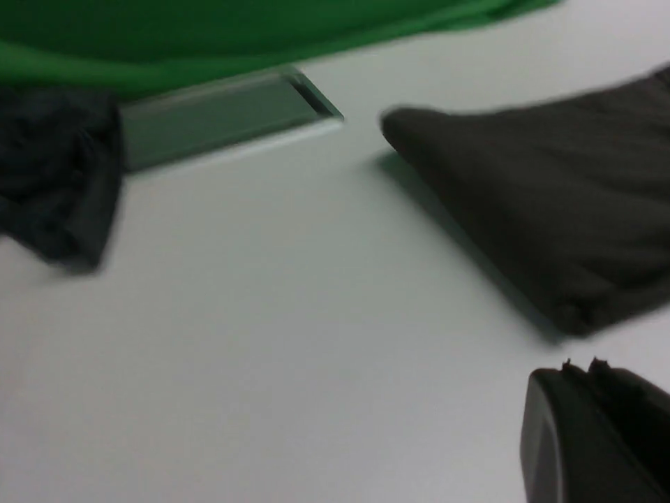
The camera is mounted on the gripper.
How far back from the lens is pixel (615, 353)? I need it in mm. 421 millimeters
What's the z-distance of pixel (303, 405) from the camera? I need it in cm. 40 centimeters
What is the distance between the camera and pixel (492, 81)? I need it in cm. 68 centimeters
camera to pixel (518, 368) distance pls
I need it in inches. 16 inches
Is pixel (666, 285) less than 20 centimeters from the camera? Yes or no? no
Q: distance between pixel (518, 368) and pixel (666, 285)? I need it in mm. 134 millimeters
